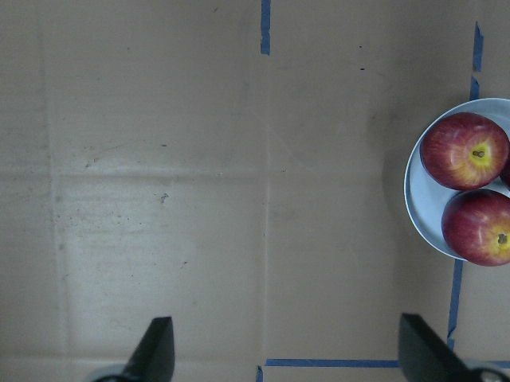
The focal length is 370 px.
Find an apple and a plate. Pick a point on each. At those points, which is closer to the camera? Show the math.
Apple: pixel (464, 149), depth ≈ 35.4 cm
Plate: pixel (427, 198), depth ≈ 42.1 cm
Depths: 35.4 < 42.1
Closer: apple
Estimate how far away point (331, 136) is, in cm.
42.1
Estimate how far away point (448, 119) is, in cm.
36.9
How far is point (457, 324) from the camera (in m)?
0.449
